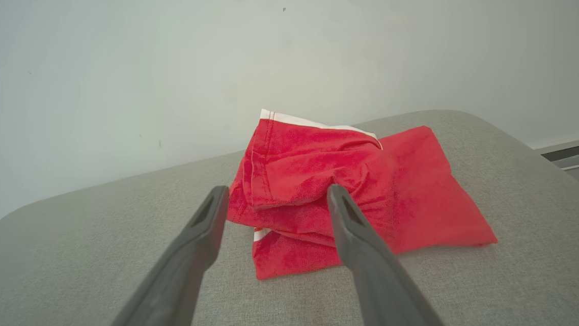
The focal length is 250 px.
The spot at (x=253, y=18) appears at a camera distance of 44.9 centimetres.
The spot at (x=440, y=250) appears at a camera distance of 21.7 centimetres.
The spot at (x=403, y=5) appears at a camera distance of 43.8 centimetres.
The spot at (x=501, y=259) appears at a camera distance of 19.5 centimetres.
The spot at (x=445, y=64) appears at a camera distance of 47.4 centimetres.
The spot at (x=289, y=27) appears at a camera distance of 45.5 centimetres.
